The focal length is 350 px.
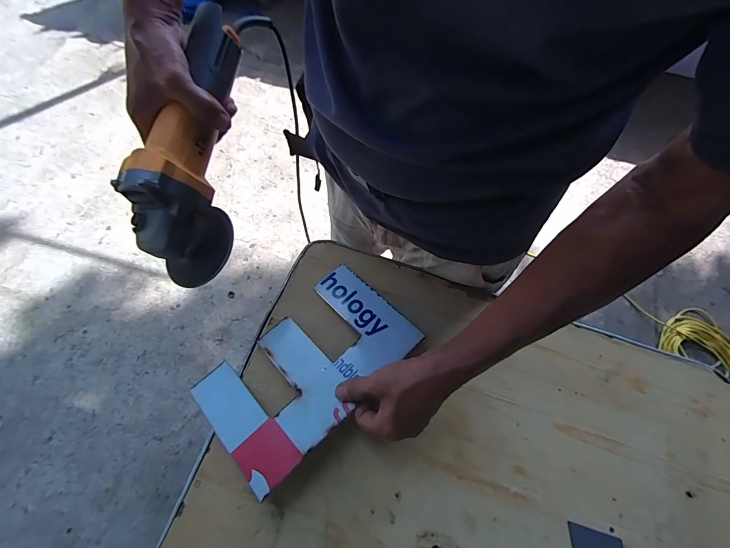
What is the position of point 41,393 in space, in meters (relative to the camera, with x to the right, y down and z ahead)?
(-1.038, 0.384, 1.117)

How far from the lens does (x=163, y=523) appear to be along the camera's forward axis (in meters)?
0.98

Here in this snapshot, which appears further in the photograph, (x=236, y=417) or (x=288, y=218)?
(x=288, y=218)

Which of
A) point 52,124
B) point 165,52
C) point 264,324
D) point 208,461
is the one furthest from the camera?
point 52,124

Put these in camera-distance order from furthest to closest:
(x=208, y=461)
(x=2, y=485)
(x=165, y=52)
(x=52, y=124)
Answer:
(x=52, y=124) → (x=2, y=485) → (x=208, y=461) → (x=165, y=52)

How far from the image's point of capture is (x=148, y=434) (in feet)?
3.52

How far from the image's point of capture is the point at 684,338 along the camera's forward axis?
49.77 inches

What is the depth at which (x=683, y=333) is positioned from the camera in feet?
4.21

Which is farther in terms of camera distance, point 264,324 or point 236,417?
point 264,324

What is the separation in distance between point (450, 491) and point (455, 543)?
4.8cm

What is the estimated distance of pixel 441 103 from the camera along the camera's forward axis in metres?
0.24

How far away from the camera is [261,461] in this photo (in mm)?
367

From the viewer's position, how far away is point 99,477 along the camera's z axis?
3.368 feet

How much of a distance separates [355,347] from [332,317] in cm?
6.7

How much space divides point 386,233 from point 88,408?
3.945 ft

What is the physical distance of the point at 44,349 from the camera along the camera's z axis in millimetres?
1167

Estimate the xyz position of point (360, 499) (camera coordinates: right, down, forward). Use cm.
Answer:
(-0.5, 25.1, 38.7)

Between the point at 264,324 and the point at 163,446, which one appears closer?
the point at 264,324

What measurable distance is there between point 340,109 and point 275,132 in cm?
149.3

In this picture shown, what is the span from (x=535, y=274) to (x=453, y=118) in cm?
16.3

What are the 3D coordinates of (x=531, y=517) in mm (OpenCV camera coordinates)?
(188, 274, 391)

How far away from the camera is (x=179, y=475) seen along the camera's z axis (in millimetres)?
1034

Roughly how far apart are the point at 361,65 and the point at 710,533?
0.61 metres
